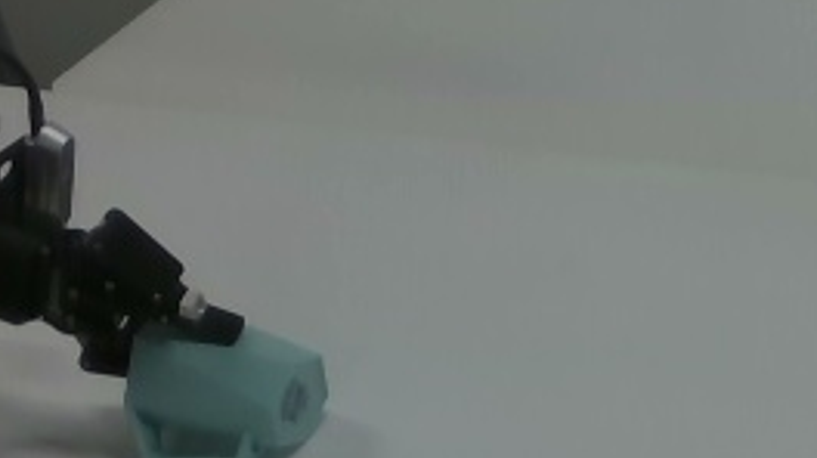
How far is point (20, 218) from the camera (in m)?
1.152
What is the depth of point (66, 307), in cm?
117.1
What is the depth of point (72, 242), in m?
1.143
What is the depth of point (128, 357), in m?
1.197
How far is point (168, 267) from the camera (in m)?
1.160
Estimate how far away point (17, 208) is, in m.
1.158
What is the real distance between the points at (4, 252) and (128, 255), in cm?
7.6
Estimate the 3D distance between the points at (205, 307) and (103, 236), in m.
0.079
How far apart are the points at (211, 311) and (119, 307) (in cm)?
5.6
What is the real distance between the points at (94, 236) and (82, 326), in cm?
7.8
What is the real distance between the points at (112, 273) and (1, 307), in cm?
7.0
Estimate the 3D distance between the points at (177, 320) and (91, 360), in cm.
8.3
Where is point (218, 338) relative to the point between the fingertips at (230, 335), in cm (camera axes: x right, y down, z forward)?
-0.5, 0.2, -1.2
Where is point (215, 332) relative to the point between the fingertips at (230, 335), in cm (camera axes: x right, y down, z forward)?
-0.6, -0.2, -1.6
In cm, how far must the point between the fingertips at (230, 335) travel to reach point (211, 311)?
2.1
